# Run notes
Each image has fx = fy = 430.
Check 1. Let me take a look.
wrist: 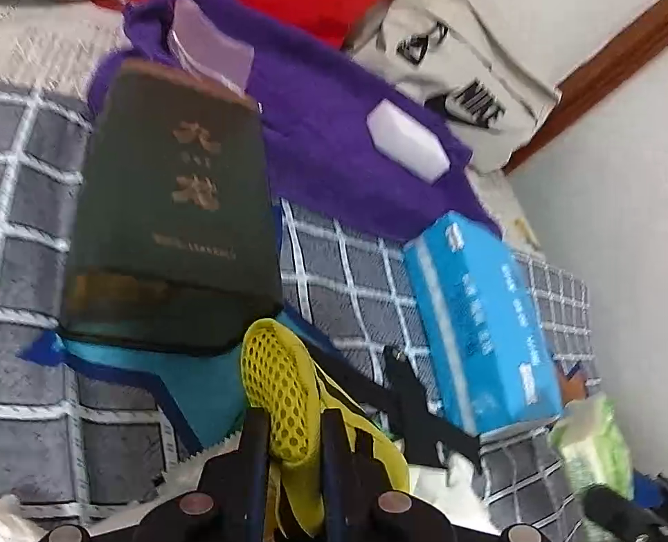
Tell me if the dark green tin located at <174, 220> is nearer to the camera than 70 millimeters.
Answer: no
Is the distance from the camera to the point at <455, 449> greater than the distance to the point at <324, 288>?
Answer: no
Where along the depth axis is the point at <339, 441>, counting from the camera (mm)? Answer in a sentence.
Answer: The z-distance from the camera to the point at <339, 441> is 100 millimeters.
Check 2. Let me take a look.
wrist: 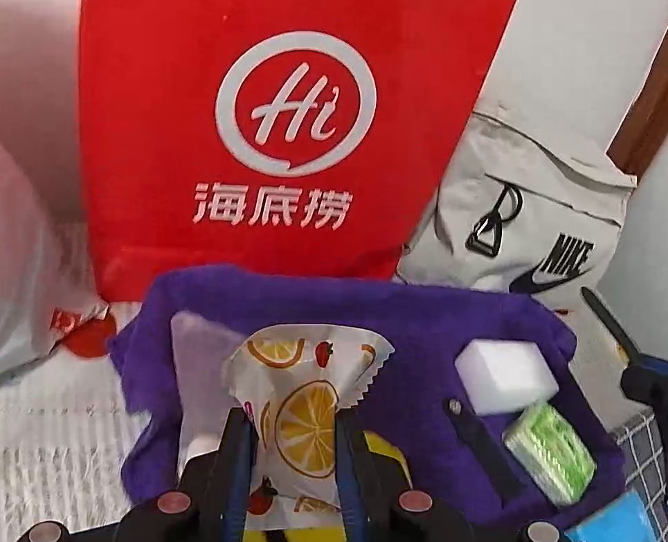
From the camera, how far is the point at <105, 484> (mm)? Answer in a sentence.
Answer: Measured from the camera, the point at <105, 484> is 183 millimeters away.
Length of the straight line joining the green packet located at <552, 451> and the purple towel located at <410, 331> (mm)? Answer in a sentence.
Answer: Going straight from the green packet located at <552, 451> to the purple towel located at <410, 331> covers 146 millimeters.
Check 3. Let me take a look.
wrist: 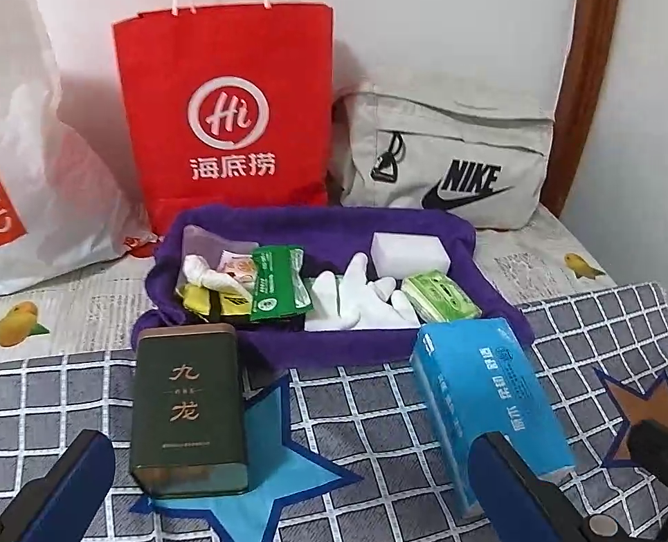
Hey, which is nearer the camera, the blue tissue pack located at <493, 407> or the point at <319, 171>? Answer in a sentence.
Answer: Comparing the blue tissue pack located at <493, 407> and the point at <319, 171>, the smaller distance from the camera belongs to the blue tissue pack located at <493, 407>.
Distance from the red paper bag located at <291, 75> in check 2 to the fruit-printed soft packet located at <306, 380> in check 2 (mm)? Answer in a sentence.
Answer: The direct distance between the fruit-printed soft packet located at <306, 380> in check 2 and the red paper bag located at <291, 75> in check 2 works out to 150 millimeters.
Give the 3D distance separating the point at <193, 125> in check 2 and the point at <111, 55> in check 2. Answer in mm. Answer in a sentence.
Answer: distance from the point at <193, 125> in check 2 to the point at <111, 55> in check 2 is roughly 57 millimeters
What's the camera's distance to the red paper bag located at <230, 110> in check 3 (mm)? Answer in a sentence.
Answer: The range from the camera to the red paper bag located at <230, 110> in check 3 is 424 millimeters.
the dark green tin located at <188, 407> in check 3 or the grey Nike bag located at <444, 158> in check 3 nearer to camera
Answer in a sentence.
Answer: From the camera's viewpoint, the closer of the dark green tin located at <188, 407> in check 3 and the grey Nike bag located at <444, 158> in check 3 is the dark green tin.
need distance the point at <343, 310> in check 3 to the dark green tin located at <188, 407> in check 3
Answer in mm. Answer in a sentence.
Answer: In the real scene, the point at <343, 310> in check 3 and the dark green tin located at <188, 407> in check 3 are separated by 183 millimeters, point to point.
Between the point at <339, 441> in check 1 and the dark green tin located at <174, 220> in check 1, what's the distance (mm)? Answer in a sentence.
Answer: A string stretched from the point at <339, 441> in check 1 to the dark green tin located at <174, 220> in check 1 would measure 91 millimeters.
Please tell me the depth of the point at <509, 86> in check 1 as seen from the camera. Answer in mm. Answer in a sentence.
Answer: The camera is separated from the point at <509, 86> in check 1 by 492 millimeters.
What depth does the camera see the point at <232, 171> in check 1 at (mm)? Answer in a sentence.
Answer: From where the picture was taken, the point at <232, 171> in check 1 is about 169 millimeters away.
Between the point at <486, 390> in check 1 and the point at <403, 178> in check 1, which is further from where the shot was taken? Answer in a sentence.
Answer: Seen from the camera, of the point at <403, 178> in check 1 and the point at <486, 390> in check 1 the further one is the point at <403, 178> in check 1.
